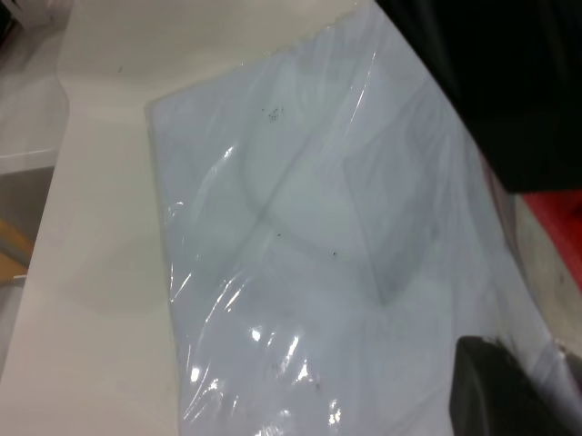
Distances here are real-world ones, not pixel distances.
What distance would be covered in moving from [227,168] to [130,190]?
67mm

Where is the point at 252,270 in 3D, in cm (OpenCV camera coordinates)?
(-1.8, 2.5, 29.3)

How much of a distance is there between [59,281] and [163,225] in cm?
7.0

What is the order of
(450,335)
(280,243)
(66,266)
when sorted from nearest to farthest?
(450,335) < (280,243) < (66,266)

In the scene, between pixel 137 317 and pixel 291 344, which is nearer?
pixel 291 344

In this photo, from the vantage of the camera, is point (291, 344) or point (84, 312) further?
point (84, 312)

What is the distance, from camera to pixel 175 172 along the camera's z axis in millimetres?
344

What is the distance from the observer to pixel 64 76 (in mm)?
424

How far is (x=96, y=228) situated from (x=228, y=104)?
4.46 inches

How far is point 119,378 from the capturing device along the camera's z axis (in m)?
0.286

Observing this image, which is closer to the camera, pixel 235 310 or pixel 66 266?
pixel 235 310

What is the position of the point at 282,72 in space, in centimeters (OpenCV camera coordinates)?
(-0.2, -9.7, 35.6)

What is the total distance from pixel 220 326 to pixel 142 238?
3.21 inches

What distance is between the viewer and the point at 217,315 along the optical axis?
28.4 centimetres

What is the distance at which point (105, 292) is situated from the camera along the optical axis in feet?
1.034

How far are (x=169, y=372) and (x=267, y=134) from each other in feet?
0.478

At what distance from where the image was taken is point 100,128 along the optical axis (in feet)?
1.259

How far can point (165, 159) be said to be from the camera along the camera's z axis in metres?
0.351

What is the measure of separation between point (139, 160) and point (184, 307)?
0.115 metres

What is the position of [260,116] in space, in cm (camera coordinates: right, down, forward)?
(-1.6, -6.6, 34.2)

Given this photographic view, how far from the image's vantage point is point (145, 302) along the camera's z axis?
0.304m

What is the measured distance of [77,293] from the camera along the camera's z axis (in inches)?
12.62

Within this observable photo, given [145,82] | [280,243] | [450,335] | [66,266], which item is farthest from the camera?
[145,82]
